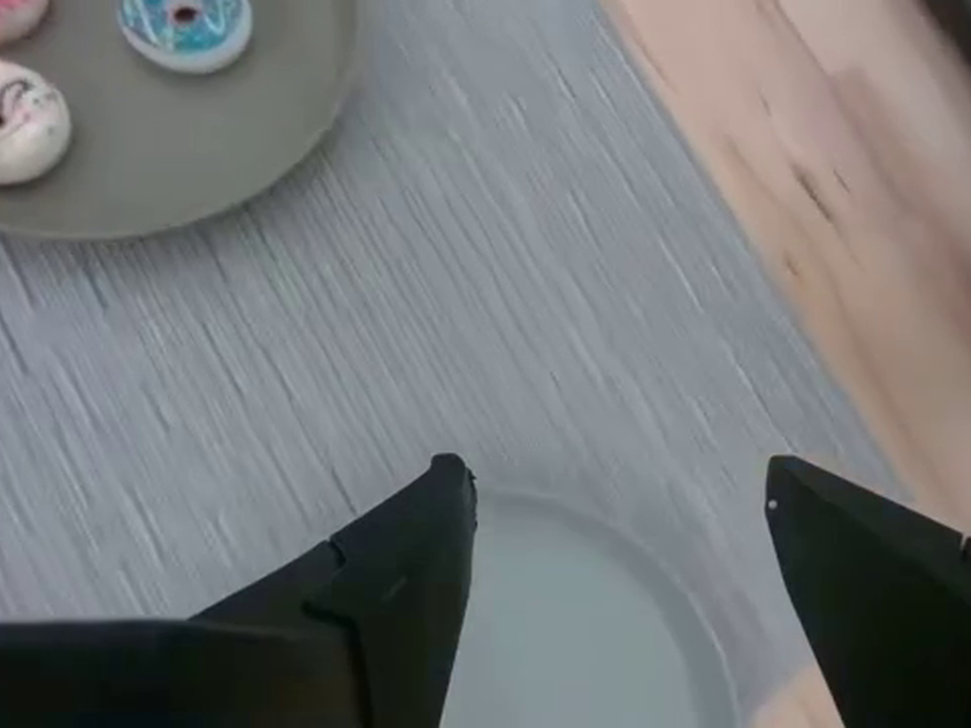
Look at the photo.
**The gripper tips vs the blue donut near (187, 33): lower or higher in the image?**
Lower

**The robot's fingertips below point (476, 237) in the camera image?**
Yes

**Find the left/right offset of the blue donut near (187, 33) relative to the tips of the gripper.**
Left by 16.4 centimetres

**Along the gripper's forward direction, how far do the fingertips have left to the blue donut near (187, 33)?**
20.0 centimetres

